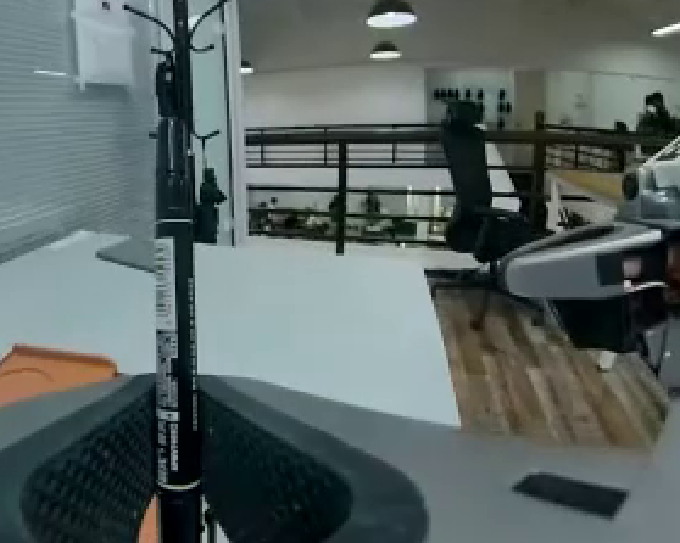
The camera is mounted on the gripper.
(1) What is the depth value of the spot at pixel (298, 497)? Use a full sentence.
Solution: In camera coordinates, the spot at pixel (298, 497) has a depth of 7.7 centimeters.
(2) What's the distance from my viewpoint to the spot at pixel (237, 364)? Use a full sentence.
Solution: The distance from the camera to the spot at pixel (237, 364) comes out to 51.9 centimeters.
(3) The spot at pixel (101, 127): more than 200 centimeters from the lens or not? Return a boolean.
Solution: false
(4) The spot at pixel (118, 101) is how far from the spot at pixel (101, 127)? Use a full sentence.
Solution: The real-world distance between the spot at pixel (101, 127) and the spot at pixel (118, 101) is approximately 15.3 centimeters.
(5) Compute the depth of the spot at pixel (118, 101) in camera coordinates. Tell me briefly.
Solution: The depth of the spot at pixel (118, 101) is 109.2 centimeters.
(6) distance from camera to the spot at pixel (13, 188)? Use a full sentence.
Solution: The camera depth at the spot at pixel (13, 188) is 70.4 centimeters.
(7) Give an estimate of the distance between the spot at pixel (13, 188) and the spot at pixel (210, 30). Use a full sentence.
Solution: The distance of the spot at pixel (13, 188) from the spot at pixel (210, 30) is about 183.4 centimeters.
(8) How far is the spot at pixel (298, 497) away from the spot at pixel (237, 364)? Use a full sentence.
Solution: Measured in 3D, the distance from the spot at pixel (298, 497) to the spot at pixel (237, 364) is 46.9 centimeters.
